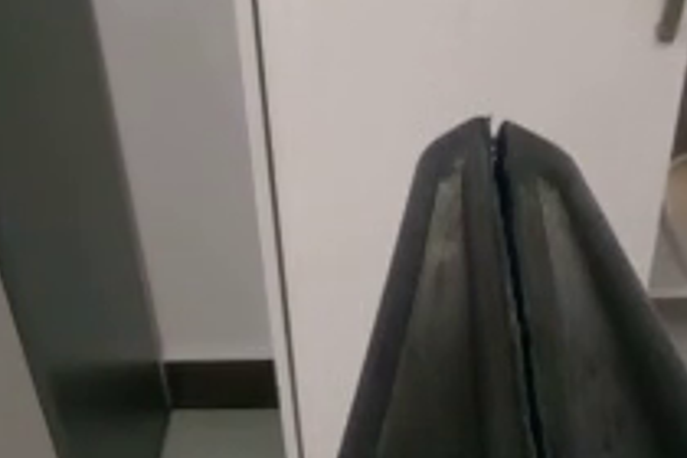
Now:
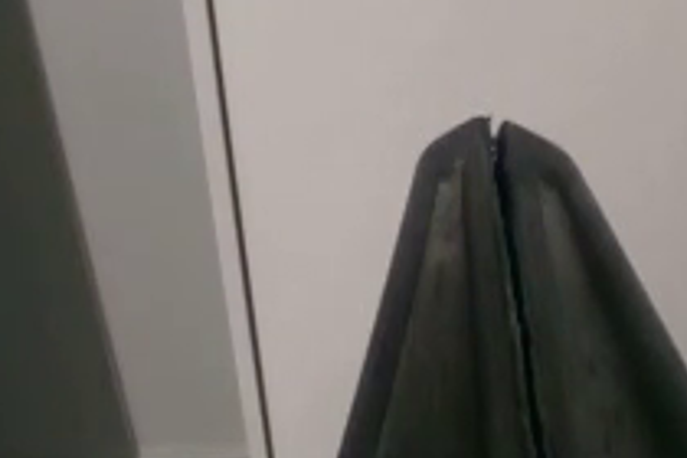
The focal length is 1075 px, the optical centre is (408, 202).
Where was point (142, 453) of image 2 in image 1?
[166, 350]
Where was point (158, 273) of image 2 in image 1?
[184, 178]
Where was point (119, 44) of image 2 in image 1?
out of view
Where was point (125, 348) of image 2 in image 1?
[153, 251]
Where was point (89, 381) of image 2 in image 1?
[123, 271]
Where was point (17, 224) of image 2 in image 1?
[68, 113]
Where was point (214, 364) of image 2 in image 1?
[232, 267]
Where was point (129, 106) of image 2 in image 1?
[162, 21]
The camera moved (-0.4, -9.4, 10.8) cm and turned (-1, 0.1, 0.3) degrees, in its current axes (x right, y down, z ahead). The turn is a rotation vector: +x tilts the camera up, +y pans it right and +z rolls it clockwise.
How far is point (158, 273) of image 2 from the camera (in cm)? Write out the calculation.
Match in image 1: (184, 178)
Lens distortion: small
Corrected for the turn = (184, 178) rotated by (1, -0.1, -0.3) degrees = (182, 160)
Parallax in y = 160 − 273 = -113 px
Pixels from centre = 160 − 202 = -42 px
Depth = (focal length × move down − pixels from centre × move ahead) / parallax = (1075 × (-9.4) − (-42) × 10.8) / (-113) = (-10105 − (-453.6)) / (-113) = -9651.4 / (-113) = 85.4 cm
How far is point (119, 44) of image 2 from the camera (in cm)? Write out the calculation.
Match in image 1: out of view, so can't triangulate
Depth by eye ≈ 72.8 cm
